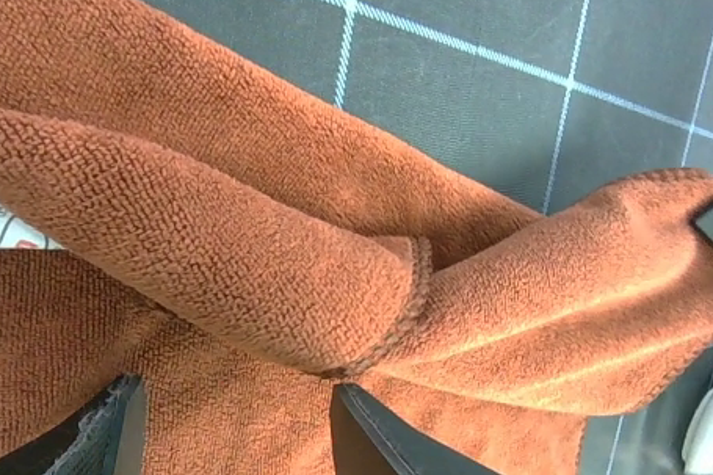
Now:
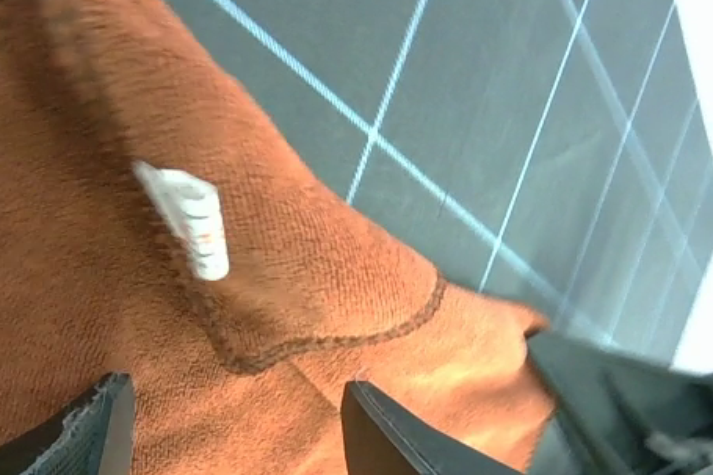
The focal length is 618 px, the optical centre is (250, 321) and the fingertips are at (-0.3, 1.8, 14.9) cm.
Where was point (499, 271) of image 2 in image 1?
[579, 118]
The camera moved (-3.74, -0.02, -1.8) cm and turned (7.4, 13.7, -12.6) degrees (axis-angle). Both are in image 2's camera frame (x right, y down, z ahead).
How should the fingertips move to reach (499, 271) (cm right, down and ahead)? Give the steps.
In image 1: (579, 118)
Lens distortion: small
Without the rotation = (579, 118) rotated by (-7.4, -13.7, 12.6) degrees = (426, 269)
Parallax in x = 426 − 499 = -73 px
Pixels from centre = 426 − 250 = 176 px
Depth = (focal length × move right − pixels from centre × move ahead) / parallax = (618 × (-3.74) − 176 × (-1.8)) / (-73) = (-2311.32 − (-316.8)) / (-73) = -1994.52 / (-73) = 27.3 cm
Right of the camera = (x − centre x) × depth / focal length = (499 − 250) × 27.3 / 618 = 11.0 cm
Down from the camera = (y − centre y) × depth / focal length = (271 − 321) × 27.3 / 618 = -2.2 cm
From the fingertips = (right, down, depth) − fingertips = (11.0, -2.2, 27.3) − (-0.3, 1.8, 14.9) = (11.3, -4.0, 12.4) cm
Between the fingers? no
